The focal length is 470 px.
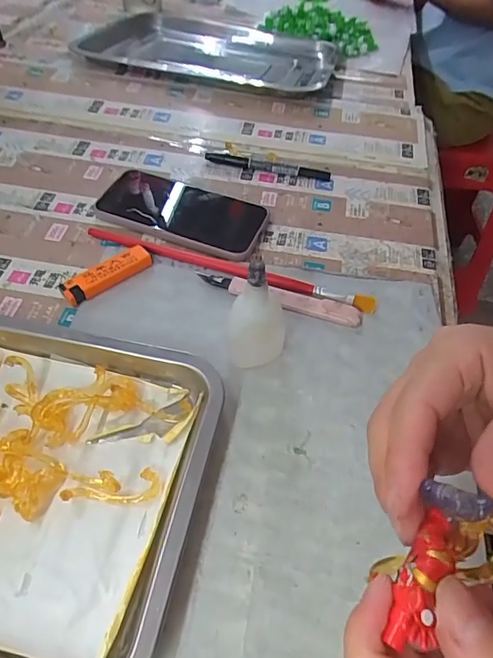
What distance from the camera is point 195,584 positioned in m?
0.266

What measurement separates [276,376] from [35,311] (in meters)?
0.209

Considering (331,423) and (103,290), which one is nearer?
(331,423)

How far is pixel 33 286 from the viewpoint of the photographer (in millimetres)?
405

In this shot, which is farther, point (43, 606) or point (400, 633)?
point (43, 606)

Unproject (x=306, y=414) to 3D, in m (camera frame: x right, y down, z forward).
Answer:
(0.043, 0.061, 0.335)

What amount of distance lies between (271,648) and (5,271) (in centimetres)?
35.9

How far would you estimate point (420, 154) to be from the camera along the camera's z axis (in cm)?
54.7

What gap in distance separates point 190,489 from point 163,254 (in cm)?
22.6

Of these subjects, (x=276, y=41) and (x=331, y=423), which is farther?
(x=276, y=41)

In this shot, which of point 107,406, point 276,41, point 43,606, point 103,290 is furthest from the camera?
point 276,41

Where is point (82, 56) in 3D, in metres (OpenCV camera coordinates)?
(-0.232, -0.386, 0.660)

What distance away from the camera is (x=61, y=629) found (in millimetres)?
249

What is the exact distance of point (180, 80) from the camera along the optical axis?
628 millimetres

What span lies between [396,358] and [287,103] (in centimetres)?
39.7

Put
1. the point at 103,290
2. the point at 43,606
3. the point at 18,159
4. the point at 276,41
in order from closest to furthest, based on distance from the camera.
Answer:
the point at 43,606 → the point at 103,290 → the point at 18,159 → the point at 276,41

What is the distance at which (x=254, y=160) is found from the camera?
52.2 cm

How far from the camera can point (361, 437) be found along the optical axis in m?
0.324

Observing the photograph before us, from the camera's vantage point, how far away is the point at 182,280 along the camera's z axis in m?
0.414

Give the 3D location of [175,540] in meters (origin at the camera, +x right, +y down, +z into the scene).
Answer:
(-0.040, 0.120, 0.265)

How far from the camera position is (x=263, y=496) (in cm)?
29.8

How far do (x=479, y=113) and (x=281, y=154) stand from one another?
27.66 inches

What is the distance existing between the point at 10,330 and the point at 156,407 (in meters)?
0.127
